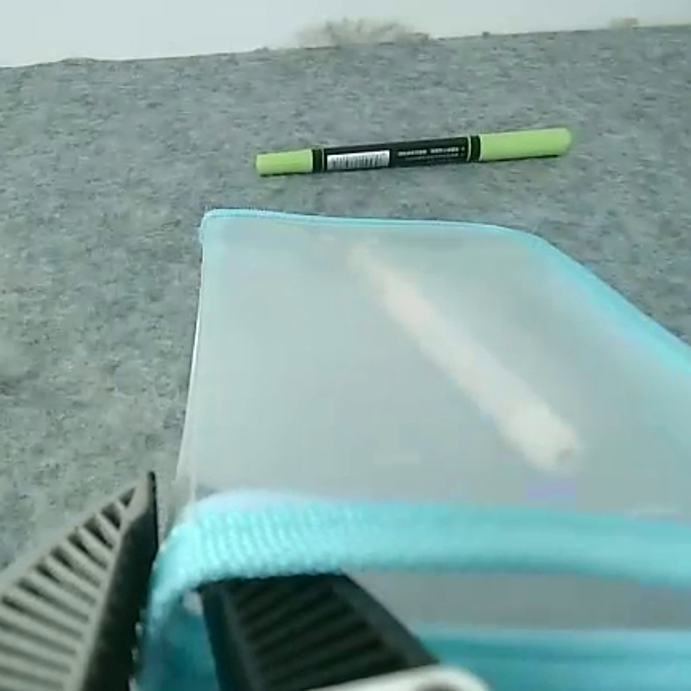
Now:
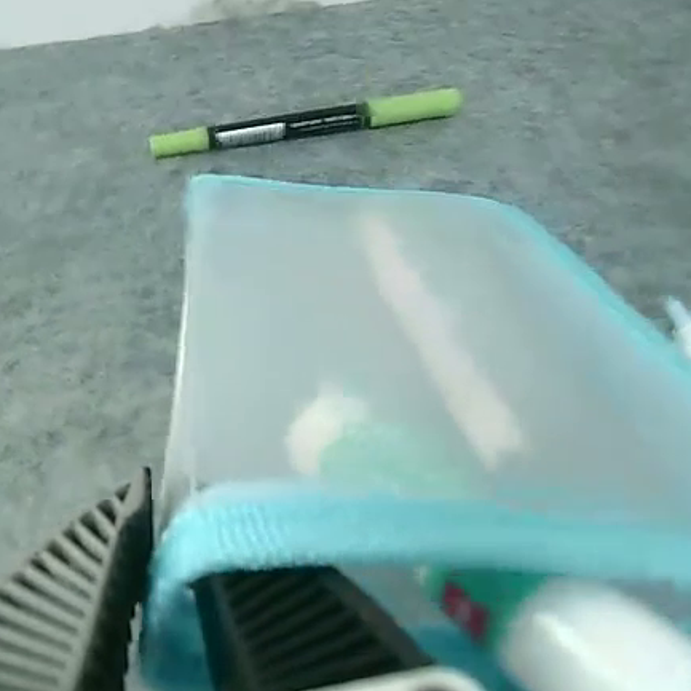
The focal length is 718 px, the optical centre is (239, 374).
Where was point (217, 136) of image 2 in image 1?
[325, 159]
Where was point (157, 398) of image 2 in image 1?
hidden
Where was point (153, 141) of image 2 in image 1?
[260, 159]
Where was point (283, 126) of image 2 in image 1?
[389, 154]
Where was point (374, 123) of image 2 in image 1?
[482, 157]
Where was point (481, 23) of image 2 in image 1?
[590, 65]
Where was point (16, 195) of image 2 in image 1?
[122, 202]
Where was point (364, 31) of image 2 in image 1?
[471, 66]
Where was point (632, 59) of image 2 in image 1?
out of view
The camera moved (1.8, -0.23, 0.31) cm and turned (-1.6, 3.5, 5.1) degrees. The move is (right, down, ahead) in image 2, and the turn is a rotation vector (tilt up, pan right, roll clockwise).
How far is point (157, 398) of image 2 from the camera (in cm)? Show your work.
Same point in image 1: hidden, so can't triangulate
Depth ≈ 24.0 cm
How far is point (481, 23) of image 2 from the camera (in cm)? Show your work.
Same point in image 1: (590, 65)
Lens distortion: small
Corrected for the turn = (590, 65) rotated by (1.6, -3.5, -5.1) degrees = (512, 22)
Disparity in x = 512 - 481 = 31 px
Pixels from centre = 512 - 239 = 273 px
Depth = (focal length * move right - pixels from centre * move ahead) / disparity = (718 * 1.8 - 273 * 0.31) / 31 = (1292.4 - 84.63) / 31 = 1207.77 / 31 = 39.0 cm
